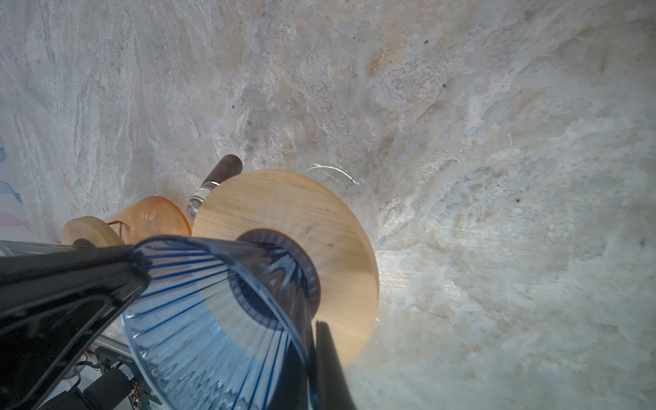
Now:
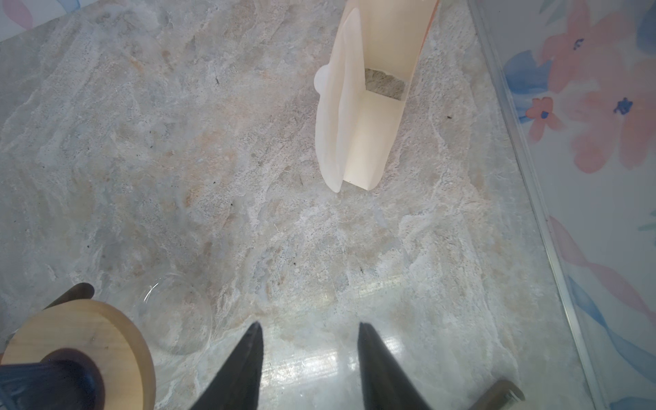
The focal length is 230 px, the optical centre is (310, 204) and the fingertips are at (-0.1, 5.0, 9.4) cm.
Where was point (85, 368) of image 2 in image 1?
[297, 261]
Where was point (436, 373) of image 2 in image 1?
out of view
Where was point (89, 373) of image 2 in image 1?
[301, 267]
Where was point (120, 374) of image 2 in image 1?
[344, 282]
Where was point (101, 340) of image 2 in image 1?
[323, 233]
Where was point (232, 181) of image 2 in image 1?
[459, 45]
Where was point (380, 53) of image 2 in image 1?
out of view
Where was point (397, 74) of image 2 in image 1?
out of view
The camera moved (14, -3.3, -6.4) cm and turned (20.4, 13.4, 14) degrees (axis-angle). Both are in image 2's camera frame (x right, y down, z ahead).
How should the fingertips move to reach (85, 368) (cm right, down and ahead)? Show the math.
Match in image 1: (297, 261)
Lens distortion: small
Without the rotation = (297, 261) rotated by (-20.4, -13.4, -14) degrees = (263, 374)
Shift in x = 263 - 85 = 178 px
Pixels from centre = 263 - 310 = -47 px
Depth = (focal length × move right - pixels from centre × move ahead) / shift = (230 × 14 - (-47) × (-6.4)) / 178 = (3220 - 300.8) / 178 = 2919.2 / 178 = 16.4 cm
Right of the camera ≈ -16.1 cm
Down from the camera ≈ 11.0 cm
From the fingertips = (right, down, depth) - fingertips = (-16.1, 11.0, 16.4) - (-0.1, 5.0, 9.4) = (-16.0, 6.0, 7.0) cm
Would closing now pinch that exact spot? no
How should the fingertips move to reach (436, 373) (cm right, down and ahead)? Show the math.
Match in image 1: out of view, so can't triangulate
Estimated depth ≈ 25.2 cm
Right of the camera ≈ 13.9 cm
Down from the camera ≈ 17.4 cm
From the fingertips = (right, down, depth) - fingertips = (13.9, 17.4, 25.2) - (-0.1, 5.0, 9.4) = (14.0, 12.4, 15.8) cm
Would closing now pinch that exact spot? no
